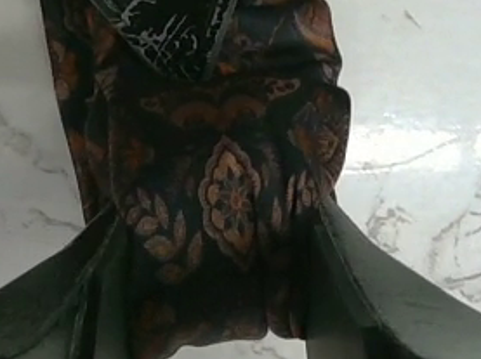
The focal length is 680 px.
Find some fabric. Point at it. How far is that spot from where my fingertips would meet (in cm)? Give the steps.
Where the fingertips would meet: pixel (223, 206), depth ≈ 14.9 cm
Fabric: pixel (217, 169), depth ≈ 12.7 cm
Ahead = object depth - fingertip depth = 12.7 - 14.9 = -2.2 cm
Right of the fingertips ≈ -0.1 cm
Down from the fingertips ≈ -1.0 cm
Total distance = √(ahead² + right² + down²) = √((-2.2)² + (-0.1)² + (-1.0)²) = 2.4 cm
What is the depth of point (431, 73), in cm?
17.4
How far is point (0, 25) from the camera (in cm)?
16.2
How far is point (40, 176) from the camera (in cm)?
17.1
